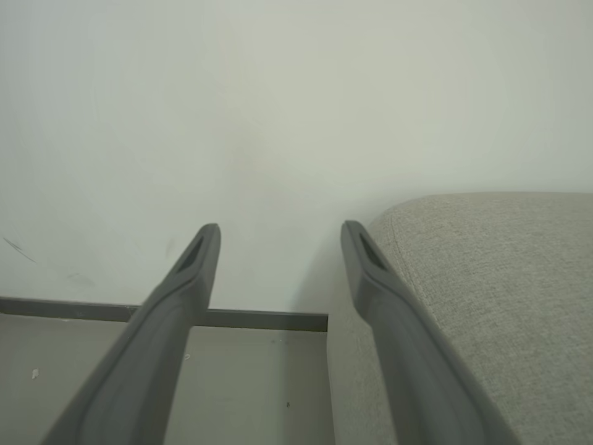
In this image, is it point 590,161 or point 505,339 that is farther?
point 590,161

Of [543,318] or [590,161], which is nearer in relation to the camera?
[543,318]

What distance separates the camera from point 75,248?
1.471 feet

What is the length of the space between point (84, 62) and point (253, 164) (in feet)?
0.675

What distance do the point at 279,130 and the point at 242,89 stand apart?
0.058 meters

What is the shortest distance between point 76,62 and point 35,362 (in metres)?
0.497

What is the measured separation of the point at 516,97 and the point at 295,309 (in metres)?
0.413

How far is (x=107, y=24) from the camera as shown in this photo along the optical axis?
0.270 m

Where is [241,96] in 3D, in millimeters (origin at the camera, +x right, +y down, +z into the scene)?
(-57, -132, 315)

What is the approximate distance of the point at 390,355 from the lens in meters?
0.073

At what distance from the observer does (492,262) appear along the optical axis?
0.228 m

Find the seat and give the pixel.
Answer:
[537, 296]

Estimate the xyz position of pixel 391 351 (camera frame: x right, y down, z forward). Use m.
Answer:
(0.021, 0.029, 0.072)

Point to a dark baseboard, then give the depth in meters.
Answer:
(252, 318), 0.546 meters

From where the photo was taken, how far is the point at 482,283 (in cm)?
21.5

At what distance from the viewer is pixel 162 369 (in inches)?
2.52

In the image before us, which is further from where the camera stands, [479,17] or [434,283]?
[479,17]

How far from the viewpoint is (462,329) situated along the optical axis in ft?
0.644

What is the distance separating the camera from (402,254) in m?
0.264
